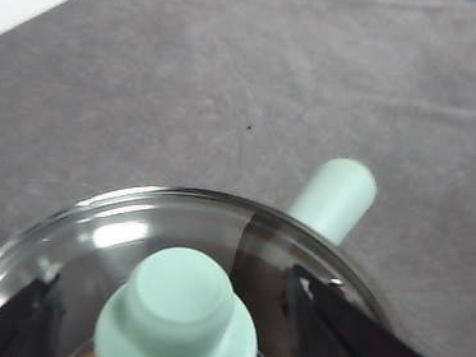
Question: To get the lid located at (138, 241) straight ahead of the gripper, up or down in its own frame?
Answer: down

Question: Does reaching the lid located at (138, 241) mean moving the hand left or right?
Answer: left

